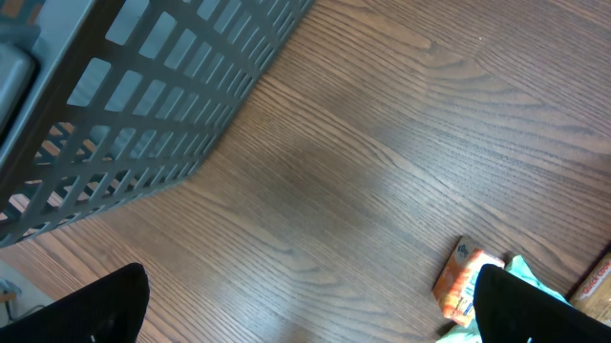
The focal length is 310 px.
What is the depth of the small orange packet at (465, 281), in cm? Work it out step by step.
Actual size ≈ 7.5 cm
Opposite edges: (445, 317), (483, 250)
Apparent size = √((483 - 445)² + (317 - 250)²) = 77 px
Depth = focal length · actual size / apparent size = 310 · 7.5 / 77 = 30.2 cm
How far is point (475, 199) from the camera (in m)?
0.336
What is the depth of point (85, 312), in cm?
6.9
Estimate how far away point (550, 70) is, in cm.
31.9
